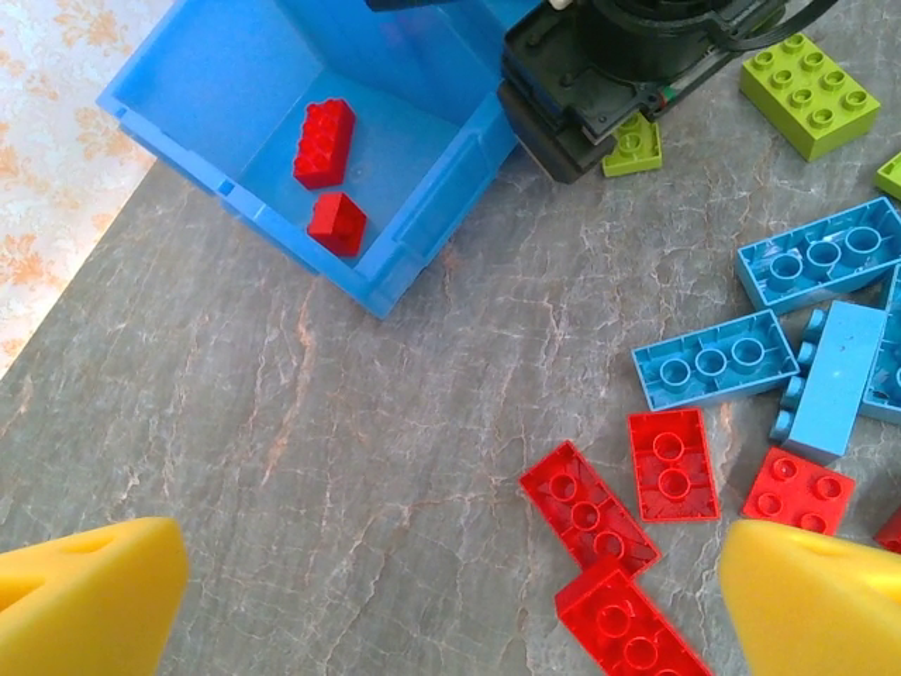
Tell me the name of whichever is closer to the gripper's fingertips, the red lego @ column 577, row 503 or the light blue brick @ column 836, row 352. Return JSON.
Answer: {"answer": "red lego"}
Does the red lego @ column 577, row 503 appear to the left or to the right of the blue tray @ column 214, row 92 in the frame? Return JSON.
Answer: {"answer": "right"}
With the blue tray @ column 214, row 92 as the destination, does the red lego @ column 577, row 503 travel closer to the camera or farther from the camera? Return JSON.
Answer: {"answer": "farther"}
